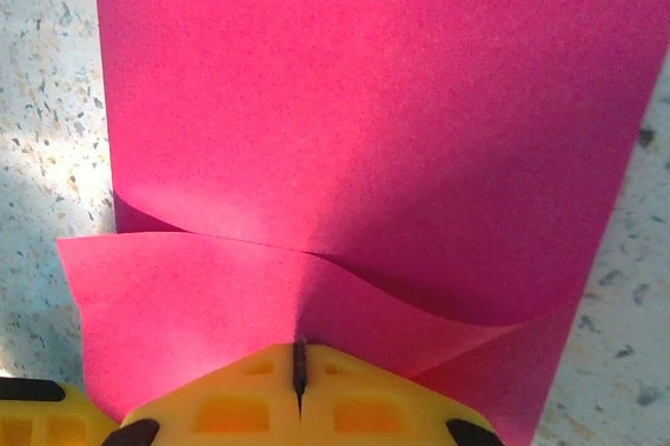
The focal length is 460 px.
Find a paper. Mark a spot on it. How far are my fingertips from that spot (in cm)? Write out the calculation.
Where the fingertips would meet: pixel (301, 370), depth ≈ 9.3 cm
Paper: pixel (364, 90), depth ≈ 7.3 cm
Forward = object depth - fingertip depth = 7.3 - 9.3 = -2.0 cm
Right of the fingertips ≈ 1.0 cm
Down from the fingertips ≈ -5.2 cm
Total distance = √(forward² + right² + down²) = √((-2.0)² + 1.0² + (-5.2)²) = 5.7 cm
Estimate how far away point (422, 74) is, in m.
0.068
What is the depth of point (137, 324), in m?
0.113
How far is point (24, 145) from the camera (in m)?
0.123
